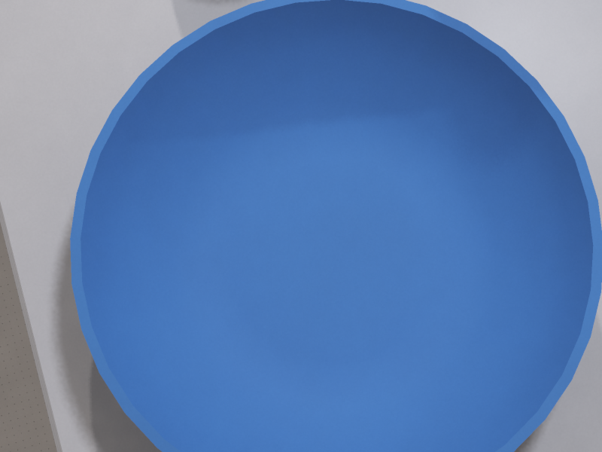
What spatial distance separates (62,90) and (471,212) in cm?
13.6

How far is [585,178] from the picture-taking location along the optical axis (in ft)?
1.051

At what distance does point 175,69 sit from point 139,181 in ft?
0.115

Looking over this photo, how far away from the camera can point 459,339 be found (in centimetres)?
33.7

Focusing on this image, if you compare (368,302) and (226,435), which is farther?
(368,302)

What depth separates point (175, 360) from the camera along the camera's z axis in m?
0.330

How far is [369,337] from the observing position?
34.0 centimetres

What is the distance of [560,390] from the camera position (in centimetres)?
30.9

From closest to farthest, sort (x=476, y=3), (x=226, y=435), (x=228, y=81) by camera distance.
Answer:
(x=226, y=435)
(x=228, y=81)
(x=476, y=3)

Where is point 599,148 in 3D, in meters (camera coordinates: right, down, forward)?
(0.095, -0.025, 0.355)

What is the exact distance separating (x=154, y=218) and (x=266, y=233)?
0.035m

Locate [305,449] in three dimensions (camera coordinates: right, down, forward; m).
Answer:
(0.001, 0.065, 0.323)

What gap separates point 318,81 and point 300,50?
1.2cm

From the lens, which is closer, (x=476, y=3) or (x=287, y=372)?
(x=287, y=372)

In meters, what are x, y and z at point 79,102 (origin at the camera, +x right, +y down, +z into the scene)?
(-0.071, -0.040, 0.358)

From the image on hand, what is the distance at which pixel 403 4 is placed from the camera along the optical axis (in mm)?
330

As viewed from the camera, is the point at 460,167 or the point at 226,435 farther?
the point at 460,167

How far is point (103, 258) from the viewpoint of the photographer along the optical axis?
0.325 meters

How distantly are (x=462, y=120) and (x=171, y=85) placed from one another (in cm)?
8.9

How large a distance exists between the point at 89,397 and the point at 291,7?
0.133m

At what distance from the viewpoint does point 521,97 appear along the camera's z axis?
32.9cm

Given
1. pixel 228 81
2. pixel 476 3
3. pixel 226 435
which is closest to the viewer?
pixel 226 435

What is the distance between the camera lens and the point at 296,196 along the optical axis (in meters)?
0.348
